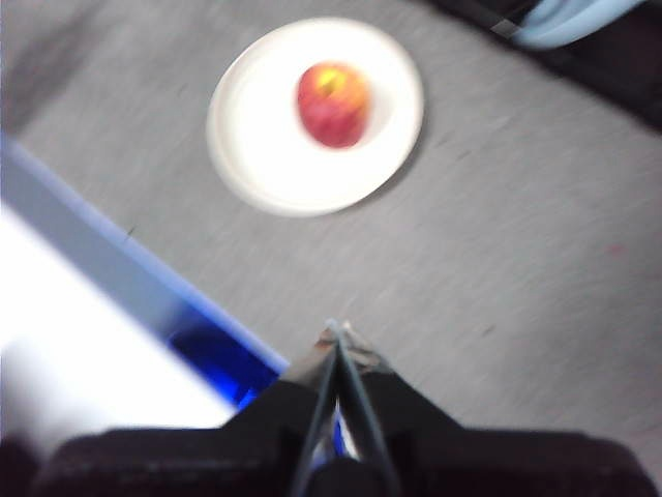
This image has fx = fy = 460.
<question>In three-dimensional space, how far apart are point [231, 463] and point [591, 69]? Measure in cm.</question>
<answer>50.4</answer>
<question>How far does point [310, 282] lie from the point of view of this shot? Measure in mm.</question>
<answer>429</answer>
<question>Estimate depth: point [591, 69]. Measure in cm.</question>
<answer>44.5</answer>
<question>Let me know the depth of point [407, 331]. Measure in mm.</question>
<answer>409</answer>
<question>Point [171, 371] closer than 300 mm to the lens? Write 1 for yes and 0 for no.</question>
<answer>0</answer>
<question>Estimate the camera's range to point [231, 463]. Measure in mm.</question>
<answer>53</answer>
